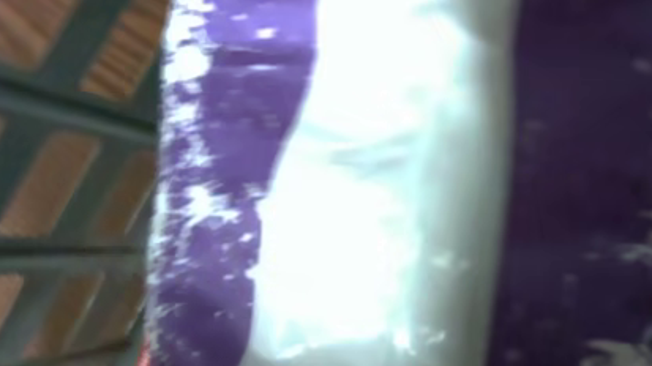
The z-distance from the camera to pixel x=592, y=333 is 6.0 cm.
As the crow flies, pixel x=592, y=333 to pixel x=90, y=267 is 12.5 cm.
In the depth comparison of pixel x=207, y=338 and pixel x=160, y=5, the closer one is pixel x=207, y=338.
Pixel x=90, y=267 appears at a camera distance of 14.2 cm.
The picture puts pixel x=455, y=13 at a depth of 6.6 cm.
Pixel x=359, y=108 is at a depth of 6.9 cm.
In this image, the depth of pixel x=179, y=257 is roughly 7.2 cm.
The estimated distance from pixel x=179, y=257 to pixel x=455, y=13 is 5.0 cm.
